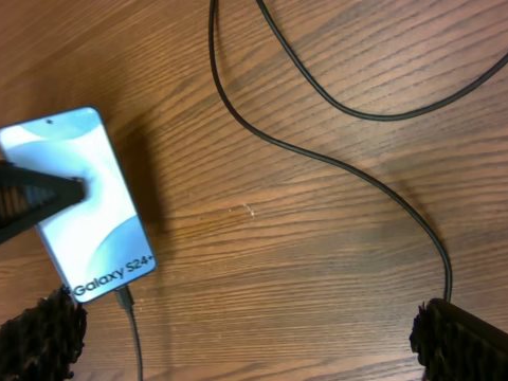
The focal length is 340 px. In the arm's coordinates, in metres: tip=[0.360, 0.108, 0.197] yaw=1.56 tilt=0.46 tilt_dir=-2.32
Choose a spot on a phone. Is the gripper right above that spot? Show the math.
Phone: pixel (94, 237)
Spot straight below the gripper: (343, 202)
Offset right in the picture ≈ -0.196 m
Offset up in the picture ≈ -0.031 m
Picture right, in the arm's axes = (cos(yaw), sin(yaw)) = (cos(1.56), sin(1.56)) = (0.011, 1.000)
Picture up, in the arm's axes = (-sin(yaw), cos(yaw)) = (-1.000, 0.011)
Move = offset right * picture right + offset up * picture up = -0.196 * (0.011, 1.000) + (-0.031) * (-1.000, 0.011) = (0.029, -0.196) m
New position = tip + move = (0.360, 0.108) + (0.029, -0.196) = (0.389, -0.088) m
Length of the move = sqrt(0.029^2 + (-0.196)^2) = 0.198 m
Lined up (within 0.02 m)? 0.198 >= 0.02, so no
